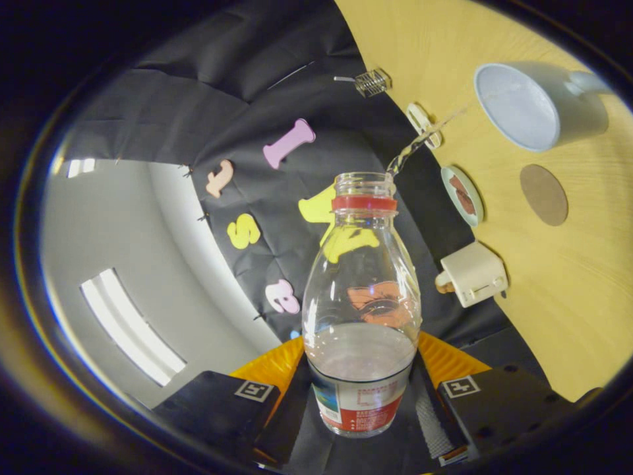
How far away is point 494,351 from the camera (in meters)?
0.56

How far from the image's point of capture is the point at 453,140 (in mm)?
361

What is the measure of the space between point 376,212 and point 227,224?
4.472 feet

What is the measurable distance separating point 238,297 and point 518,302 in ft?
5.47

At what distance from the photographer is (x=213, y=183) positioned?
50.41 inches

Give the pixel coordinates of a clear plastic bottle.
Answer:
[361,290]

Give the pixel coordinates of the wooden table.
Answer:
(595,277)

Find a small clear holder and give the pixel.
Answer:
[372, 82]

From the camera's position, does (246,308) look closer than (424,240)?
No

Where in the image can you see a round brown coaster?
(543, 194)

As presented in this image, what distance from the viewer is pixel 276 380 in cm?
7.9

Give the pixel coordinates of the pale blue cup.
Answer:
[516, 109]

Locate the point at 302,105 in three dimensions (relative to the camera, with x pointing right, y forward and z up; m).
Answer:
(-0.100, 0.845, 0.711)

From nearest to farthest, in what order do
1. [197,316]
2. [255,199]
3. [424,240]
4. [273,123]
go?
[424,240] < [273,123] < [255,199] < [197,316]

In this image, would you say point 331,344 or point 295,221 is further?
point 295,221

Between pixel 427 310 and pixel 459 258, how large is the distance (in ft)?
1.39

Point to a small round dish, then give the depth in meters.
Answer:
(462, 195), 0.454 meters

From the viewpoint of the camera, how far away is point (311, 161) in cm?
90.4

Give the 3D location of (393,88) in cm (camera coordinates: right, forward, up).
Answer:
(20.8, 49.4, 55.2)

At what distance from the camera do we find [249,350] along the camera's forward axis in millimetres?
1562

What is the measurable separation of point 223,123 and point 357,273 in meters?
1.42

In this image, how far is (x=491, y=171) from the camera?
27.4 centimetres

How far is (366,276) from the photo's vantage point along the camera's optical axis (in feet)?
0.28
